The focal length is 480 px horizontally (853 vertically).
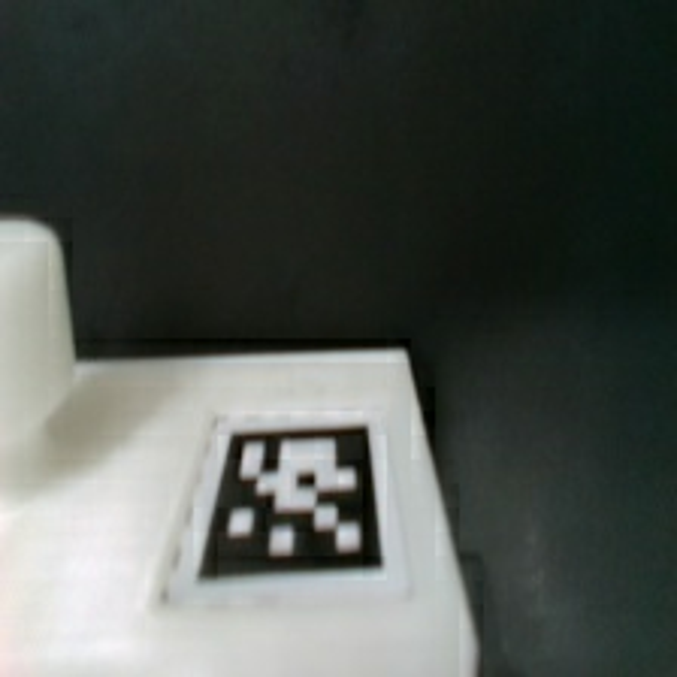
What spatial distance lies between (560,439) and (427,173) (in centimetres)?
4.0

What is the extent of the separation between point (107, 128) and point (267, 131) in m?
0.027

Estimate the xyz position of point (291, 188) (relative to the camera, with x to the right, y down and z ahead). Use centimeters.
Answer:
(-0.9, -1.4, 8.3)

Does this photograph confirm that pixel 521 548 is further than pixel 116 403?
Yes

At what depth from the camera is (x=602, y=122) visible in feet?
0.269

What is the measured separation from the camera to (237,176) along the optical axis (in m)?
0.083

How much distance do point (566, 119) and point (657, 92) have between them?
1.5 centimetres

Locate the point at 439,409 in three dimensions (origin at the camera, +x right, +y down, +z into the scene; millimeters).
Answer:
(18, 8, 91)

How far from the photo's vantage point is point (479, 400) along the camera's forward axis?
3.58 inches

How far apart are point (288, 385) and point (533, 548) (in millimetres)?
54

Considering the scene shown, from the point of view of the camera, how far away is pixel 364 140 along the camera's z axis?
3.23 inches

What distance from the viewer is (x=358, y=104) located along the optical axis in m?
0.081

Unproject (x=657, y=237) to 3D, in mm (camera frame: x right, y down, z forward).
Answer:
(56, -10, 86)

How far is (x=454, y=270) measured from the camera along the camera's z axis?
0.283ft

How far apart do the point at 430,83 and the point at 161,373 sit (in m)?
0.054

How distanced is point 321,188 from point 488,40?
31 millimetres

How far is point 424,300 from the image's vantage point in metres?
0.087

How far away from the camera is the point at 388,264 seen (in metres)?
0.086

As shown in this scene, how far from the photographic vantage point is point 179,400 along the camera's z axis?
0.077 m
